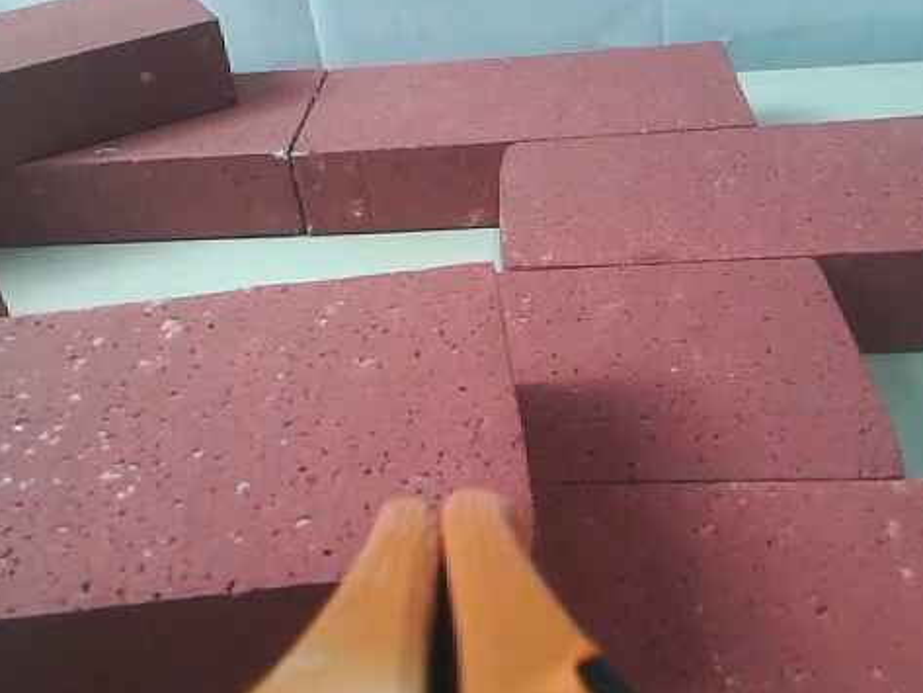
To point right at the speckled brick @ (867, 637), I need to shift 10.6 cm right and 8.9 cm down.
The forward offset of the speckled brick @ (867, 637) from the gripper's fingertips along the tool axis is 9.6 cm.
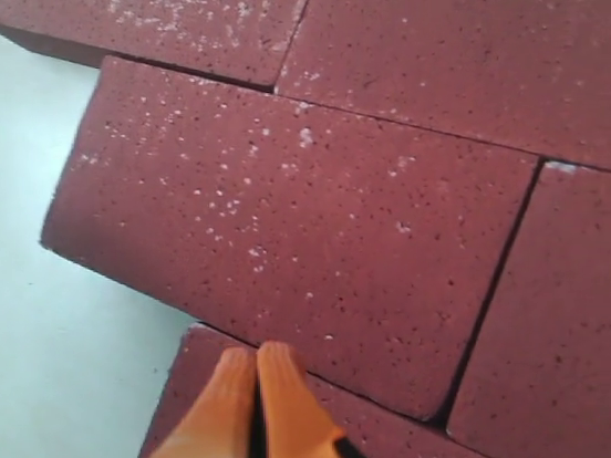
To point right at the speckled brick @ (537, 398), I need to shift 10.5 cm right and 5.5 cm down.
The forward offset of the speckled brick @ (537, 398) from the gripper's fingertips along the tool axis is 7.0 cm.
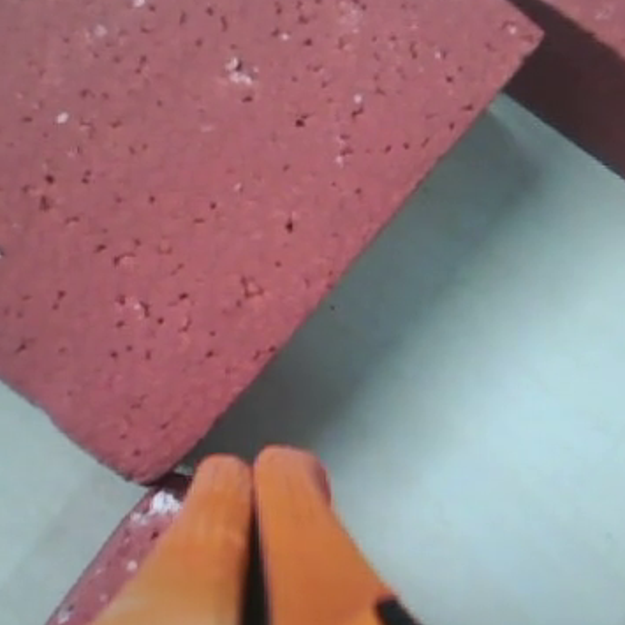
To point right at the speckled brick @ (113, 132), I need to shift 2.7 cm left and 4.2 cm up.
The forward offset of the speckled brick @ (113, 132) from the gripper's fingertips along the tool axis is 6.2 cm.
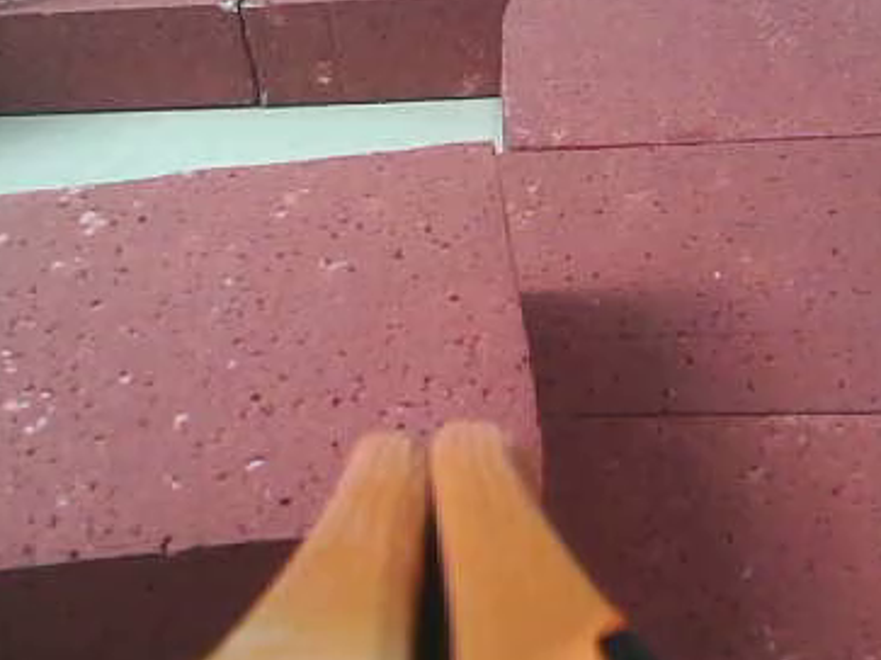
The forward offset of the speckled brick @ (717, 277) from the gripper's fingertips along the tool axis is 20.0 cm.
